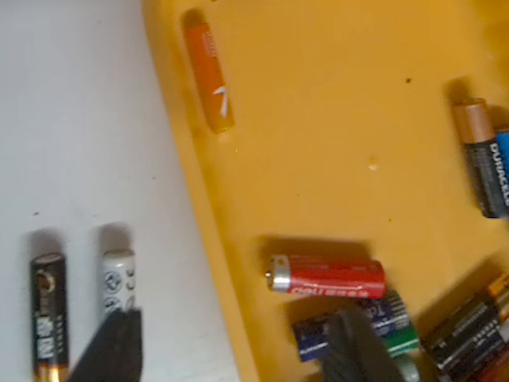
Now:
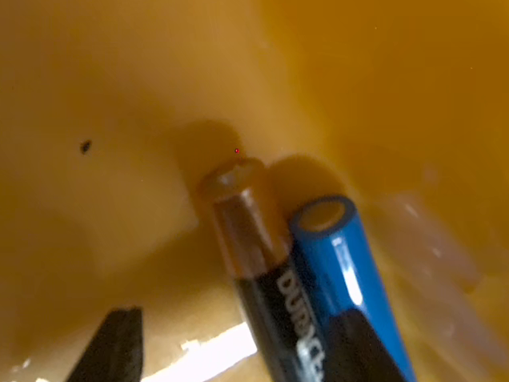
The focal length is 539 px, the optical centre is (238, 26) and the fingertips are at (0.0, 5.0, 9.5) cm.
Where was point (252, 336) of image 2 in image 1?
[467, 169]
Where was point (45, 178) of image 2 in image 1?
[392, 90]
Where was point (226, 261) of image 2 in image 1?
[462, 136]
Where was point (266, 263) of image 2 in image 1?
[482, 136]
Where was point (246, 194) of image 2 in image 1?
[473, 107]
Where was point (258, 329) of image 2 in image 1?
[470, 167]
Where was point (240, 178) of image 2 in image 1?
[471, 102]
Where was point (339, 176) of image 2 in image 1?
out of view
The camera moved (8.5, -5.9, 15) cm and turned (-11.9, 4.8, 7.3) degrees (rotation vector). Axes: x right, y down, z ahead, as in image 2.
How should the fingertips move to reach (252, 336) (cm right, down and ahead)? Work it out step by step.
Match in image 1: (467, 169)
Lens distortion: small
With the camera's turn undone = (467, 169) rotated by (11.9, -4.8, -7.3) degrees = (418, 26)
Parallax in y = 26 − 336 = -310 px
Pixels from centre = 26 − 26 = 0 px
Depth = (focal length × move down − pixels from centre × move ahead) / parallax = (539 × (-5.9) − 0 × 15) / (-310) = (-3180.1 − 0) / (-310) = -3180.1 / (-310) = 10.3 cm
Right of the camera ≈ 0.3 cm
Down from the camera ≈ 5.5 cm
Offset = (right, down, depth) − fingertips = (0.3, 5.5, 10.3) − (0.0, 5.0, 9.5) = (0.3, 0.5, 0.8) cm
If I closed now, would that point be between the fingertips? yes
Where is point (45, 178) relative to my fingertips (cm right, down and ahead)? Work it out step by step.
Match in image 1: (392, 90)
Lens distortion: small
With the camera's turn undone = (392, 90) rotated by (11.9, -4.8, -7.3) degrees = (344, -39)
Parallax in x = 344 − 45 = 299 px
Pixels from centre = 344 − 238 = 106 px
Depth = (focal length × move right − pixels from centre × move ahead) / parallax = (539 × 8.5 − 106 × 15) / 299 = (4581.5 − 1590) / 299 = 2991.5 / 299 = 10.0 cm
Right of the camera ≈ -3.6 cm
Down from the camera ≈ 2.6 cm
Offset = (right, down, depth) − fingertips = (-3.6, 2.6, 10.0) − (0.0, 5.0, 9.5) = (-3.6, -2.4, 0.5) cm
If I closed now, would that point be between the fingertips? no
